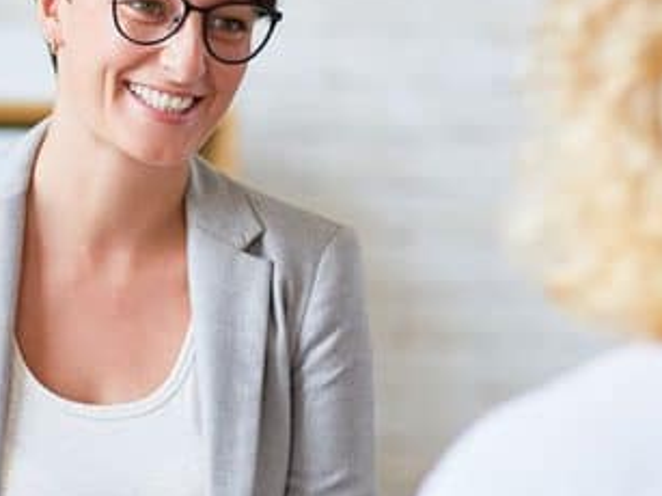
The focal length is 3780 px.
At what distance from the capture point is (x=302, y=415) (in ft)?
10.2

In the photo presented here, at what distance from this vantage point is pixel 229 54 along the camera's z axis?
308 centimetres

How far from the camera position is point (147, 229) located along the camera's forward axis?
10.6ft

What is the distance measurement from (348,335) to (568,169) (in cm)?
146

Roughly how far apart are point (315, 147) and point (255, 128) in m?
0.11

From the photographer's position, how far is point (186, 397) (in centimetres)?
308

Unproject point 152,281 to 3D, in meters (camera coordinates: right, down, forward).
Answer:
(-0.15, 0.03, 3.21)

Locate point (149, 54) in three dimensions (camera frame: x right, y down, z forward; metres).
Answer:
(-0.15, -0.16, 3.04)

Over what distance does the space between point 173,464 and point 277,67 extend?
302cm

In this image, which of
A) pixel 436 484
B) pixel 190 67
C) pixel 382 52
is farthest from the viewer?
pixel 382 52

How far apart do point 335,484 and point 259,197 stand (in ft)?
0.97

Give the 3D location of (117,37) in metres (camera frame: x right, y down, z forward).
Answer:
(-0.17, -0.17, 3.03)

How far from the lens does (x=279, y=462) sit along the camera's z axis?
3.08 m

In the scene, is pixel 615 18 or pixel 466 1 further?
pixel 466 1

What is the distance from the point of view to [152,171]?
316cm

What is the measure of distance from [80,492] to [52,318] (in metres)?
0.21

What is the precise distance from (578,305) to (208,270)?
4.73 feet

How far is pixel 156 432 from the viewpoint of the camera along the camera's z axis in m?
3.06

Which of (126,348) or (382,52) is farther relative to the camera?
(382,52)

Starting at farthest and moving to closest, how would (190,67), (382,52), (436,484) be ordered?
(382,52) > (190,67) > (436,484)

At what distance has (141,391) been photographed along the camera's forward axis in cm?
311

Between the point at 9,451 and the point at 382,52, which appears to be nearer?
the point at 9,451

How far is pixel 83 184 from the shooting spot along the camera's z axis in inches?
126
